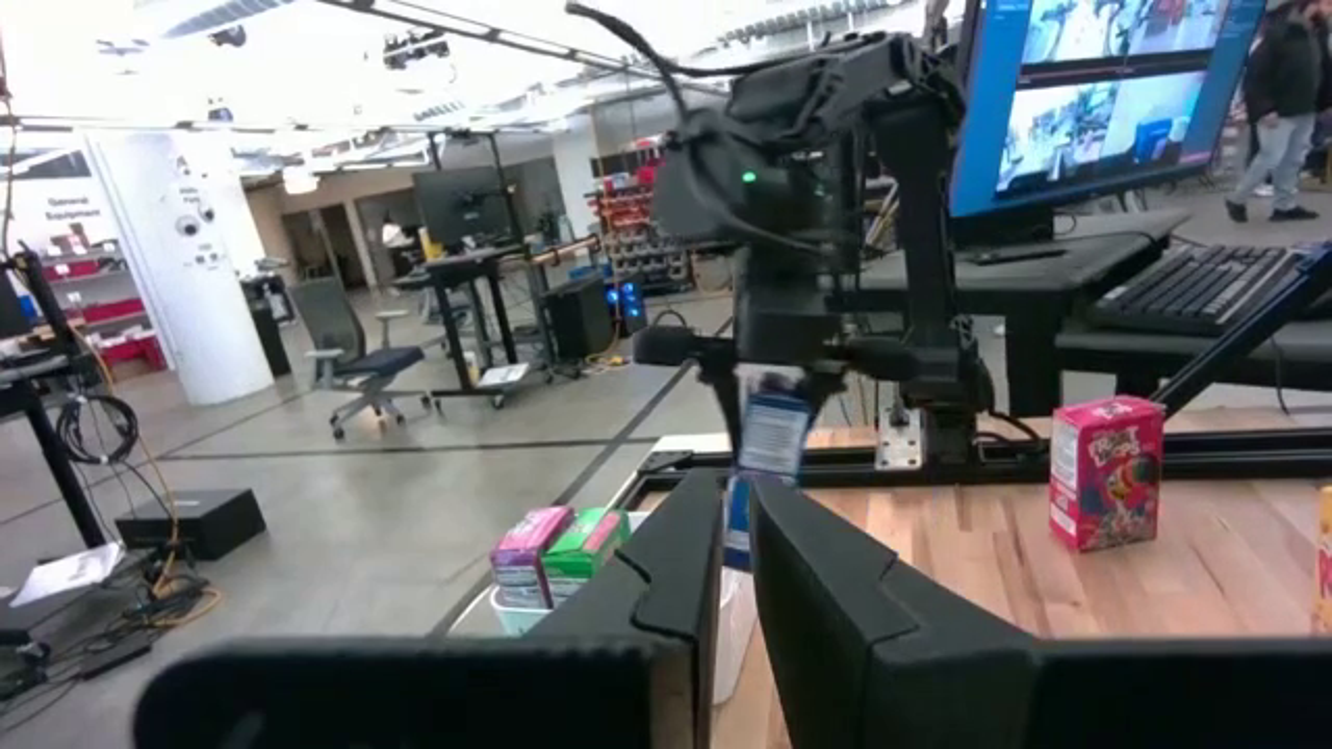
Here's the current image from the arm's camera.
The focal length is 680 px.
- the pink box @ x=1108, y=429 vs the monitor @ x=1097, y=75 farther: The monitor
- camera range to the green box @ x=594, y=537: 19.0 inches
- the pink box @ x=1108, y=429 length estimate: 4.7 inches
